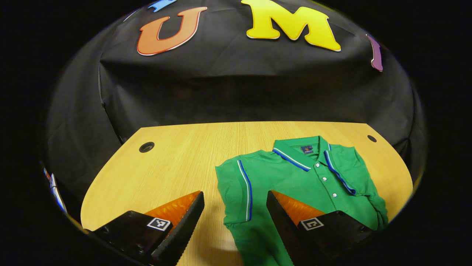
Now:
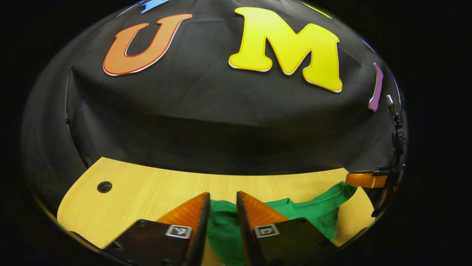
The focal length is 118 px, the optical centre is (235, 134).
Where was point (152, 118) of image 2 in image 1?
[188, 82]
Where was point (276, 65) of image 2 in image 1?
[283, 34]
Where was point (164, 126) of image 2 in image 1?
[200, 87]
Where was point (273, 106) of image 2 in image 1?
[286, 61]
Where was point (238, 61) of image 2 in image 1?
[253, 33]
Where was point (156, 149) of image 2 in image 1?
[191, 113]
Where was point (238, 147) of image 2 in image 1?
[266, 96]
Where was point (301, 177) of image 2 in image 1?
[324, 123]
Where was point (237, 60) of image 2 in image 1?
[253, 32]
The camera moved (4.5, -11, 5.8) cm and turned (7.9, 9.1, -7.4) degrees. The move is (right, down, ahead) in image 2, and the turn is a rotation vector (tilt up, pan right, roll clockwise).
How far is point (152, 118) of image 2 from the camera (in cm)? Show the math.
In image 1: (188, 82)
Lens distortion: too large to triangulate
Depth by eye ≈ 24.9 cm
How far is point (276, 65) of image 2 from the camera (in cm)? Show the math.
In image 1: (283, 34)
Lens distortion: too large to triangulate
Depth by eye ≈ 19.1 cm
